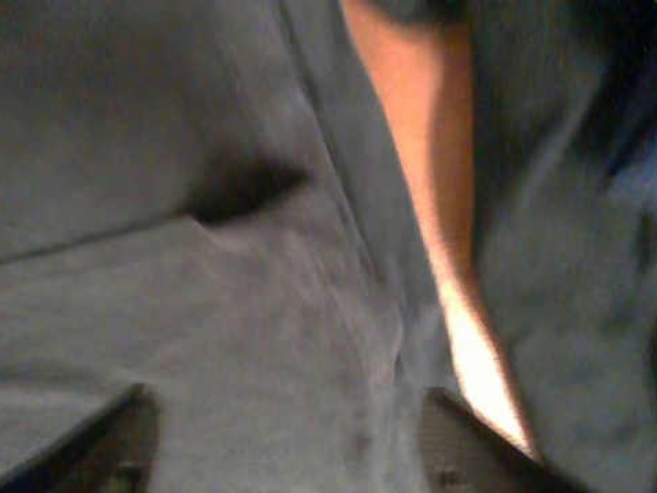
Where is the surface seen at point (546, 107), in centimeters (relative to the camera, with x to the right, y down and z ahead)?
(6.2, -4.0, 13.2)

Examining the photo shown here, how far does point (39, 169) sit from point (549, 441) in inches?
9.53

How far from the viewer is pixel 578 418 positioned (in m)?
0.173

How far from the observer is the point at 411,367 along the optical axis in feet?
0.641

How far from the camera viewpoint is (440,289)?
0.186m

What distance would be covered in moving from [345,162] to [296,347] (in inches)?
3.29

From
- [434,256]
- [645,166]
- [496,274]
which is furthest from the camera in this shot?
[434,256]

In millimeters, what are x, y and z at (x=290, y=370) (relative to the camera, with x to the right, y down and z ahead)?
(-17, 56, 201)

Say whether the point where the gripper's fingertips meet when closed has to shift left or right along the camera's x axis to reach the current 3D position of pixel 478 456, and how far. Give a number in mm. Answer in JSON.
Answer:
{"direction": "right", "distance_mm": 31}

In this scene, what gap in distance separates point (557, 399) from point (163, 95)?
19.3 cm

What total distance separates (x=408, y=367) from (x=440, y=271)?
0.045 meters

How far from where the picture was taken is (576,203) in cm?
14.8

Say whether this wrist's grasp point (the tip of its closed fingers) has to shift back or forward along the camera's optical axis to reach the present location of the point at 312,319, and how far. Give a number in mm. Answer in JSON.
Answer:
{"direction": "forward", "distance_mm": 100}

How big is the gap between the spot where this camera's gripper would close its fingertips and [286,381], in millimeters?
112

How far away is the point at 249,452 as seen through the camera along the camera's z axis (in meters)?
0.214

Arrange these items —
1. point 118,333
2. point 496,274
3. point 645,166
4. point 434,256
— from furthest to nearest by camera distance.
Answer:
point 118,333 > point 434,256 > point 496,274 > point 645,166

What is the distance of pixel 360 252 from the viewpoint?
0.607 feet

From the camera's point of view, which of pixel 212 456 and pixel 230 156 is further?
pixel 212 456

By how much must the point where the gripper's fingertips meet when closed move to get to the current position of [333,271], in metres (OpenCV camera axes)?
(0.011, -0.024, 0.094)

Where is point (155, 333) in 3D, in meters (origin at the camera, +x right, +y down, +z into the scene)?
(-0.082, 0.041, 0.203)

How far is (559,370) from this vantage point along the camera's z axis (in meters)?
0.168

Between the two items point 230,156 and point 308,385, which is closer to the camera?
point 230,156

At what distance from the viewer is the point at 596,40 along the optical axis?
0.400ft

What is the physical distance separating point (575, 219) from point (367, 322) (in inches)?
3.39

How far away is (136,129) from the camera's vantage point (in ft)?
0.592

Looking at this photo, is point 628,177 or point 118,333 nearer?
point 628,177

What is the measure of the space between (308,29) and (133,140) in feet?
0.279
